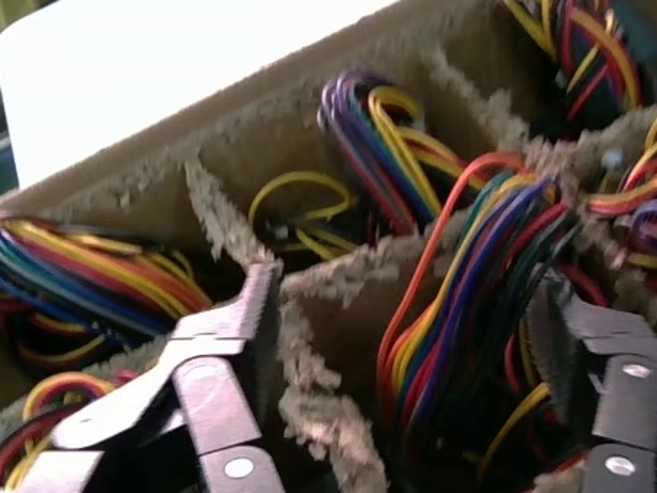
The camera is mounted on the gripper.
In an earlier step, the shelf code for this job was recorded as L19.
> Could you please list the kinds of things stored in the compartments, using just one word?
Wires
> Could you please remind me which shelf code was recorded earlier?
The shelf code recorded earlier was L19.
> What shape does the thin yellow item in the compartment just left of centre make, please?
A curved loop
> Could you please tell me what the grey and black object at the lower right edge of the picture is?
It is a finger of the gripper.
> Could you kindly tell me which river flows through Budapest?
The Danube
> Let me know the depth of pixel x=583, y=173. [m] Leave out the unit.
0.200
